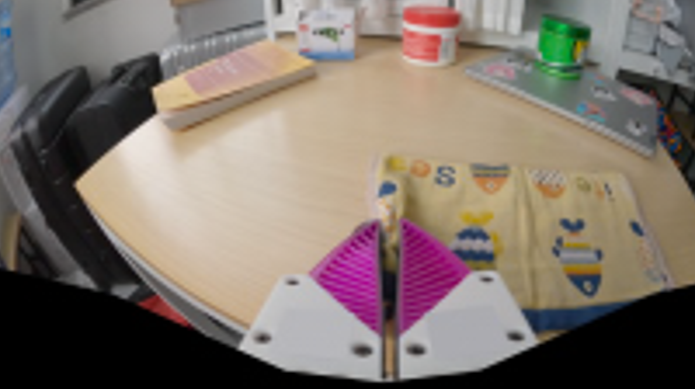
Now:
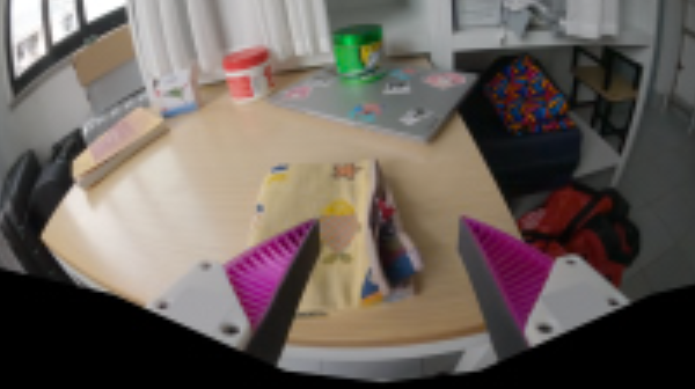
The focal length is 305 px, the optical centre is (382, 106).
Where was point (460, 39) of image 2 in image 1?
[625, 58]
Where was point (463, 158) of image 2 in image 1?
[673, 176]
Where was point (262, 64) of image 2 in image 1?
[455, 27]
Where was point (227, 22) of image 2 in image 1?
out of view
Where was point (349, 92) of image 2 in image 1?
[558, 84]
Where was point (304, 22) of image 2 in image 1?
out of view
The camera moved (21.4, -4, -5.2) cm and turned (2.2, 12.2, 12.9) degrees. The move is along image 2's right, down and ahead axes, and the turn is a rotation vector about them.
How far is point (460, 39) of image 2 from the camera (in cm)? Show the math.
In image 1: (625, 58)
Lens distortion: too large to triangulate
Estimated depth ~ 66.4 cm
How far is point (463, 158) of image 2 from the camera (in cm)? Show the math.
In image 1: (673, 176)
Lens distortion: too large to triangulate
Estimated depth ~ 34.1 cm
